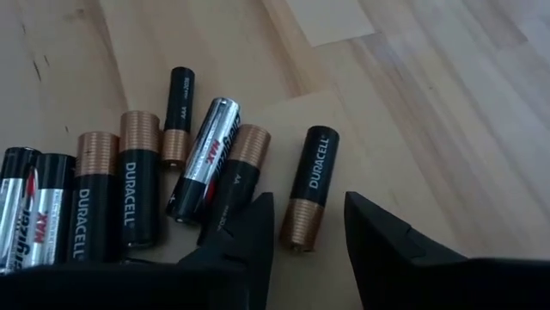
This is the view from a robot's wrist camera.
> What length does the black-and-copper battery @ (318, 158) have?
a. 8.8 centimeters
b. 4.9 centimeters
b
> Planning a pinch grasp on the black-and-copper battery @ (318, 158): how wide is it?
1.4 centimeters
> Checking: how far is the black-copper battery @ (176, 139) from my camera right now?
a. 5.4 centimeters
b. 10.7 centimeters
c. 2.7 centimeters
b
